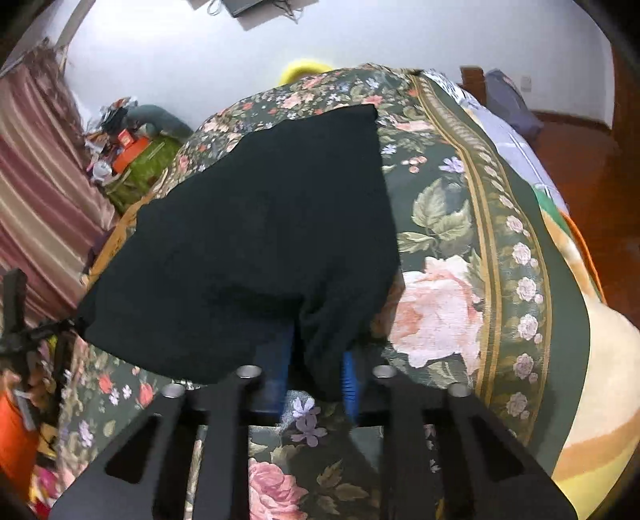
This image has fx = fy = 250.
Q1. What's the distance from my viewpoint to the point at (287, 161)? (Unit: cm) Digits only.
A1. 19.5

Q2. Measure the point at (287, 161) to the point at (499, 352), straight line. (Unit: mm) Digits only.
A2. 200

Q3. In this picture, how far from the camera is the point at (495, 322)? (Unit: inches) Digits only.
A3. 3.5

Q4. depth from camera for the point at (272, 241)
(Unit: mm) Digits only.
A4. 156

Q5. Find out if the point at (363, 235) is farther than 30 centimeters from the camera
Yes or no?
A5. No

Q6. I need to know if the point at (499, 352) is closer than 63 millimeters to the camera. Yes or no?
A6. No

